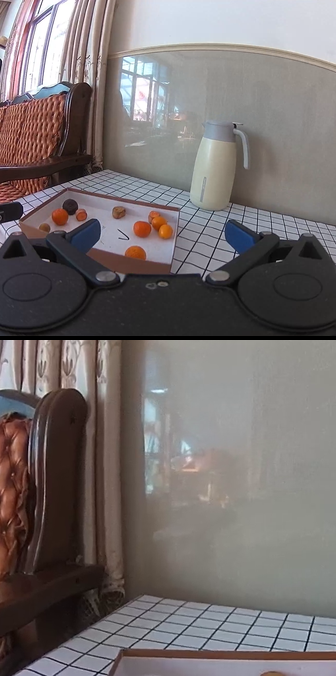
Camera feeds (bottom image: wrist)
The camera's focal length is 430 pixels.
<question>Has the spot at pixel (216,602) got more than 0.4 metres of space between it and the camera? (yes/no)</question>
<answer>yes</answer>
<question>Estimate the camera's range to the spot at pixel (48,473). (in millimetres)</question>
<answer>It's roughly 747 millimetres from the lens.</answer>
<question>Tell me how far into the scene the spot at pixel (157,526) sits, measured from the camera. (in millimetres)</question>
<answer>That's 861 millimetres.</answer>
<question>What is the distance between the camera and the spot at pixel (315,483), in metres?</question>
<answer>Its depth is about 0.728 metres.</answer>
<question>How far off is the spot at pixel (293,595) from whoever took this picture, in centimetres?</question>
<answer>Roughly 75.3 centimetres.</answer>
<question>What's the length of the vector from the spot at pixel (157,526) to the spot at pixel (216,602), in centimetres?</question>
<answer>Around 19.1 centimetres.</answer>
